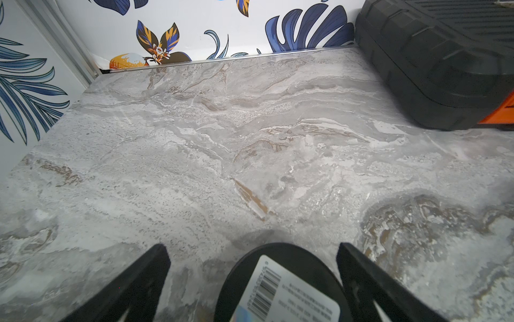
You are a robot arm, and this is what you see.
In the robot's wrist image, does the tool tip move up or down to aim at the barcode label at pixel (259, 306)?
Down.
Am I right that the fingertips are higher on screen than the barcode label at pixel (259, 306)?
Yes.
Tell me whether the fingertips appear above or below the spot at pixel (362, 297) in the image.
Above.
